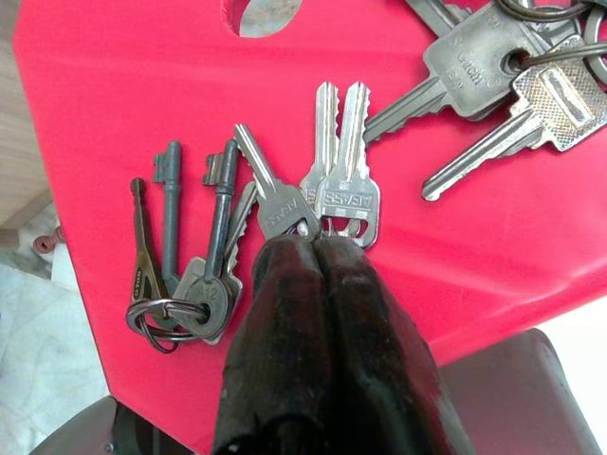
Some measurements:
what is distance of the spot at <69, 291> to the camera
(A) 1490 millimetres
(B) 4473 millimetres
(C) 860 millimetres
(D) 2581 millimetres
(C)
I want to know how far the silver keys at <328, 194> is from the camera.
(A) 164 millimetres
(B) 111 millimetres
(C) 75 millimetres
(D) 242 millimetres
(B)
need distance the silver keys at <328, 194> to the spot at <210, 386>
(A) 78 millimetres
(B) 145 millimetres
(A)
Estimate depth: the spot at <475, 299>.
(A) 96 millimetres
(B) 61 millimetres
(A)
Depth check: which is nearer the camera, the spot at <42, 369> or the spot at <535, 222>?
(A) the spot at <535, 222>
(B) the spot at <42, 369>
(A)
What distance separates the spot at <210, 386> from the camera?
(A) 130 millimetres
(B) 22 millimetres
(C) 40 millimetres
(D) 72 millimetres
(A)
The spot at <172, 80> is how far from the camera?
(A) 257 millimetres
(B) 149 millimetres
(B)
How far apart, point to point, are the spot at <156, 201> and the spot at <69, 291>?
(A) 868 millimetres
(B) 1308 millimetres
(A)
